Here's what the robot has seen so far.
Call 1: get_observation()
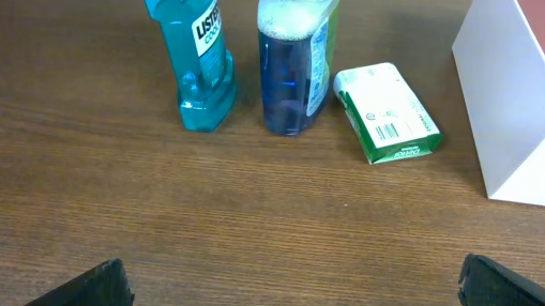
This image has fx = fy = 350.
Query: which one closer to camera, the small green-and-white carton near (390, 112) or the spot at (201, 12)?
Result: spot at (201, 12)
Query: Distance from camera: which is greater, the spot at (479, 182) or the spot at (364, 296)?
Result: spot at (479, 182)
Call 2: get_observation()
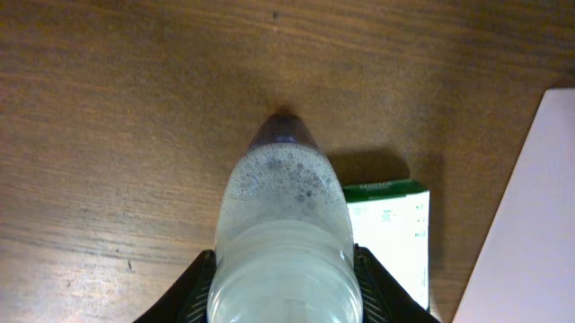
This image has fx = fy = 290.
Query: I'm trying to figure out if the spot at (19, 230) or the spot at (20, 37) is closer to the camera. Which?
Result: spot at (20, 37)
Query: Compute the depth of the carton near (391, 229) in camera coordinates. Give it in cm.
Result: 17.3
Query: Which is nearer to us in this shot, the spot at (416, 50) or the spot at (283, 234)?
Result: spot at (283, 234)
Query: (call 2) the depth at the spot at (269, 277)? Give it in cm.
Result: 7.1
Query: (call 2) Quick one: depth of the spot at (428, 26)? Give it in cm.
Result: 17.4
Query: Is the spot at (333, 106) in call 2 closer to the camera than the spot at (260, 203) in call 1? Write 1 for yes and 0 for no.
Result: 1
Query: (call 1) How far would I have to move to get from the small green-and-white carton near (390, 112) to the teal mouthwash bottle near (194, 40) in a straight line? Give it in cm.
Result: 15.0
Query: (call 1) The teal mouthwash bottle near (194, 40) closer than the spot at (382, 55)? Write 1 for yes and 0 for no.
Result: 1
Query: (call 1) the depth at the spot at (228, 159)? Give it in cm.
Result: 27.3
